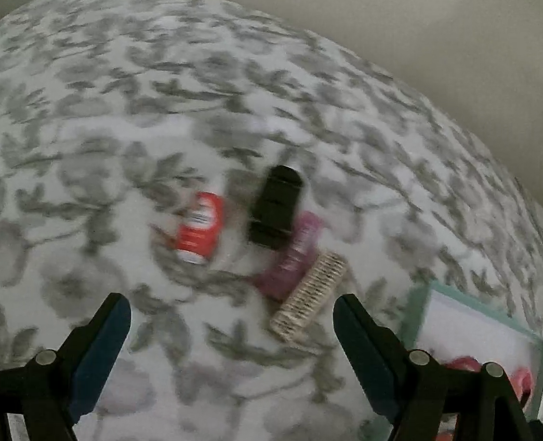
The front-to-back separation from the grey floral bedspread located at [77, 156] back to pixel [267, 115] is 5.8 cm.
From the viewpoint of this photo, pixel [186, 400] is 17.3 cm away.
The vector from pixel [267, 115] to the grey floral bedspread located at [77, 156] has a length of 18.8 cm.
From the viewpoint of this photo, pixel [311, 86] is 34.0 cm away.
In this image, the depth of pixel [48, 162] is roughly 21.5 cm.
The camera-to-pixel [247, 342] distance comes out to 20.3 cm.
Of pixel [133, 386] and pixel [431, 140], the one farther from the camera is pixel [431, 140].
